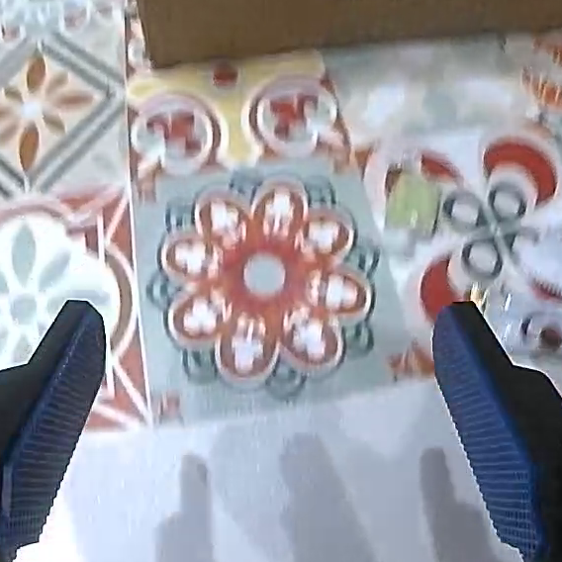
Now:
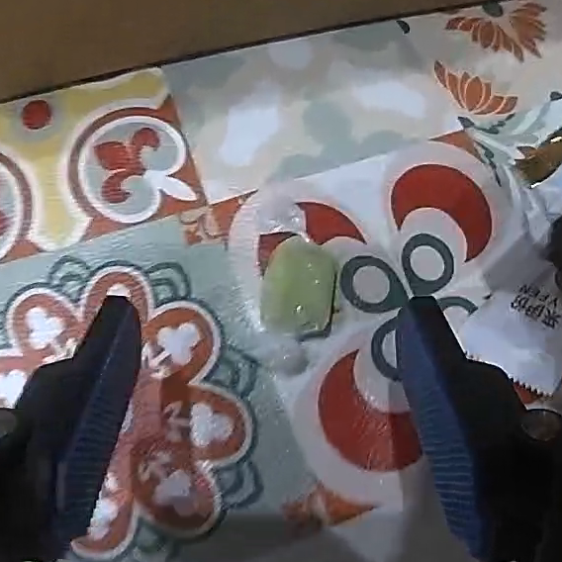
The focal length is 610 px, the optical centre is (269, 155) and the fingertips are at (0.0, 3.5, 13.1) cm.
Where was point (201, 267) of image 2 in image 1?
[343, 187]
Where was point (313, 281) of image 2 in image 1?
[424, 203]
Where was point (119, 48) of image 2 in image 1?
[293, 32]
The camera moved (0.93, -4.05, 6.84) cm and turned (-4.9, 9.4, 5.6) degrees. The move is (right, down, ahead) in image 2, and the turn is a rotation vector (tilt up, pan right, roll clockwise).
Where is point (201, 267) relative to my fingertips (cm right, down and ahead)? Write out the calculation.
Match in image 1: (343, 187)
Lens distortion: small
Without the rotation = (343, 187) rotated by (4.9, -9.4, -5.6) degrees = (243, 132)
Parallax in y = 132 - 267 = -135 px
Pixels from centre = 132 - 155 = -23 px
Depth = (focal length * move down - pixels from centre * move ahead) / parallax = (610 * (-4.05) - (-23) * 6.84) / (-135) = (-2470.5 - (-157.32)) / (-135) = -2313.18 / (-135) = 17.1 cm
Right of the camera = (x - centre x) * depth / focal length = (201 - 269) * 17.1 / 610 = -1.9 cm
Down from the camera = (y - centre y) * depth / focal length = (267 - 155) * 17.1 / 610 = 3.1 cm
From the fingertips = (right, down, depth) - fingertips = (-1.9, 3.1, 17.1) - (0.0, 3.5, 13.1) = (-1.9, -0.4, 4.0) cm
Would closing now pinch that exact spot? no
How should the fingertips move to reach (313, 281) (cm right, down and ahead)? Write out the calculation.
Match in image 1: (424, 203)
Lens distortion: small
Without the rotation = (424, 203) rotated by (4.9, -9.4, -5.6) degrees = (322, 140)
Parallax in y = 140 - 281 = -141 px
Pixels from centre = 140 - 155 = -15 px
Depth = (focal length * move down - pixels from centre * move ahead) / parallax = (610 * (-4.05) - (-15) * 6.84) / (-141) = (-2470.5 - (-102.6)) / (-141) = -2367.9 / (-141) = 16.8 cm
Right of the camera = (x - centre x) * depth / focal length = (313 - 269) * 16.8 / 610 = 1.2 cm
Down from the camera = (y - centre y) * depth / focal length = (281 - 155) * 16.8 / 610 = 3.5 cm
From the fingertips = (right, down, depth) - fingertips = (1.2, 3.5, 16.8) - (0.0, 3.5, 13.1) = (1.2, 0.0, 3.7) cm
Would closing now pinch that exact spot? no
